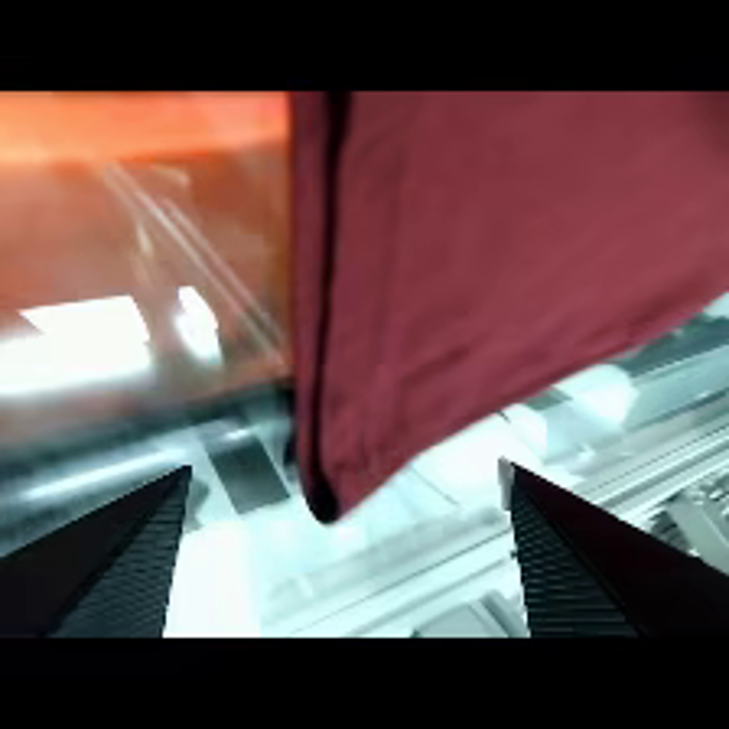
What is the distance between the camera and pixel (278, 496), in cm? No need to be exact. Roughly 24cm
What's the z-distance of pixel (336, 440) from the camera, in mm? Roughly 245mm
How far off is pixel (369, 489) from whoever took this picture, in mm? Roughly 272mm
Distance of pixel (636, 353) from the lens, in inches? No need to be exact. Roughly 13in
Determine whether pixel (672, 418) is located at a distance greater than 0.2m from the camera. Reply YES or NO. YES
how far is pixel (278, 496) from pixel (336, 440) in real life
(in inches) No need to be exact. Roughly 1in
